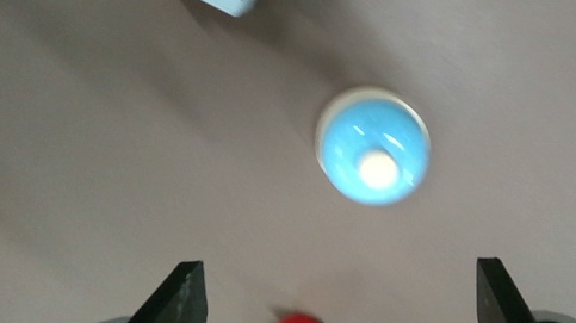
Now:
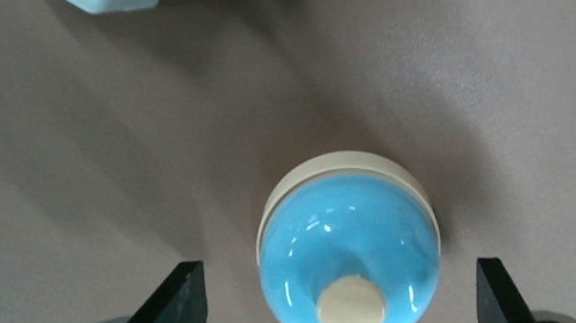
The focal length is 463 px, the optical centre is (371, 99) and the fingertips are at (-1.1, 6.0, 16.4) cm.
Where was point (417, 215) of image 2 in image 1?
[416, 126]
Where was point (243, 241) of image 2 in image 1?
[307, 148]
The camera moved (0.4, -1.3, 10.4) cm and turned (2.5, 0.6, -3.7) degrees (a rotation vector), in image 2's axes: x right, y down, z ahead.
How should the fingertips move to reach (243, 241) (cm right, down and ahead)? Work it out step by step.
In image 1: (307, 148)
Lens distortion: small
Without the rotation = (307, 148) rotated by (-2.5, -0.6, 3.7) degrees = (298, 164)
Shift in y = 164 - 241 = -77 px
Pixels from centre = 164 - 99 = 65 px
Depth = (focal length * move down - pixels from centre * move ahead) / shift = (463 * (-1.3) - 65 * 10.4) / (-77) = (-601.9 - 676) / (-77) = -1277.9 / (-77) = 16.6 cm
Right of the camera = (x - centre x) * depth / focal length = (243 - 371) * 16.6 / 463 = -4.6 cm
Down from the camera = (y - centre y) * depth / focal length = (241 - 99) * 16.6 / 463 = 5.1 cm
From the fingertips = (right, down, depth) - fingertips = (-4.6, 5.1, 16.6) - (-1.1, 6.0, 16.4) = (-3.5, -0.9, 0.2) cm
If I closed now, would that point be between the fingertips? maybe
